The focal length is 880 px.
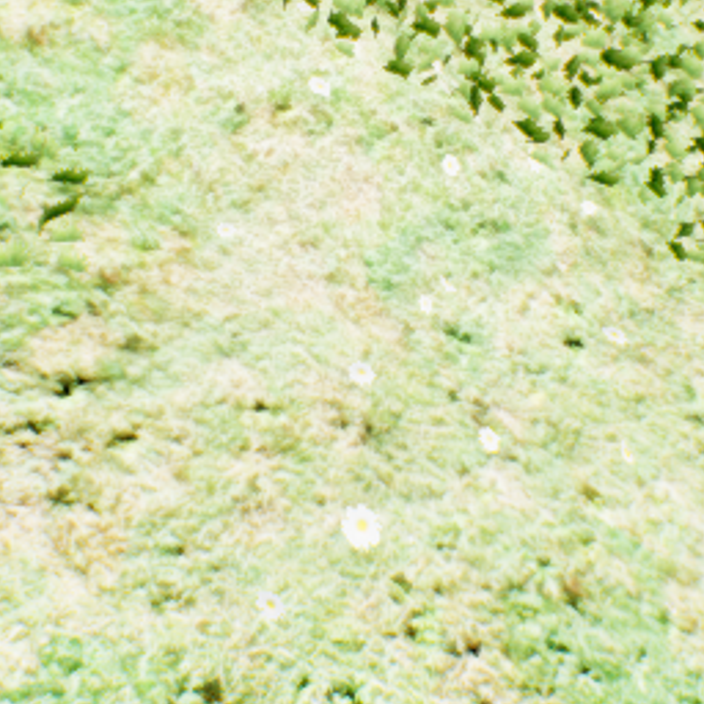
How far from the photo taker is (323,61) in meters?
2.76

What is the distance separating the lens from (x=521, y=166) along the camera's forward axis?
9.92ft

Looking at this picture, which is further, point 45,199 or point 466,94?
point 466,94

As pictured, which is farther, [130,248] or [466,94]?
[466,94]

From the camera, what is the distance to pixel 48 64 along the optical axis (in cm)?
249

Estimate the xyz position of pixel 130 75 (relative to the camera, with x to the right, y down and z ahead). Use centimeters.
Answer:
(-68, -85, 256)

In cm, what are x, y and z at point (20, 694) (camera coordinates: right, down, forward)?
(-59, 58, 172)

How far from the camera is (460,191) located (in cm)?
286

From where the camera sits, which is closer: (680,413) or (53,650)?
(53,650)

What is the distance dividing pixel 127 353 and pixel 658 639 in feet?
4.88

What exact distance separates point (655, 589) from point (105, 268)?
1660 mm

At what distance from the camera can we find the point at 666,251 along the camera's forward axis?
3420mm

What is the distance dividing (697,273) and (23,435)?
2612 mm

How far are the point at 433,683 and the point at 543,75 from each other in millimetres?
2012

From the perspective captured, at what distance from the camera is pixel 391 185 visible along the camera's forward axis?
110 inches

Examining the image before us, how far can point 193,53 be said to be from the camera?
104 inches

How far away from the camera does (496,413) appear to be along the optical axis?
2.62 meters

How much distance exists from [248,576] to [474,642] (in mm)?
535

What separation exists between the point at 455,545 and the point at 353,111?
1.34m

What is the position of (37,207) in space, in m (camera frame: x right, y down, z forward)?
(-0.85, -0.40, 2.33)

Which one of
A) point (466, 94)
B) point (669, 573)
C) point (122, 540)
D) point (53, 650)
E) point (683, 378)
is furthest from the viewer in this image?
point (683, 378)

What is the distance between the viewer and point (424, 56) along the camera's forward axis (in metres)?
2.75

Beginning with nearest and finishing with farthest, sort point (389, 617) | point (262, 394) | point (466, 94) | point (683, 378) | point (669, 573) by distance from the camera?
point (389, 617), point (262, 394), point (669, 573), point (466, 94), point (683, 378)
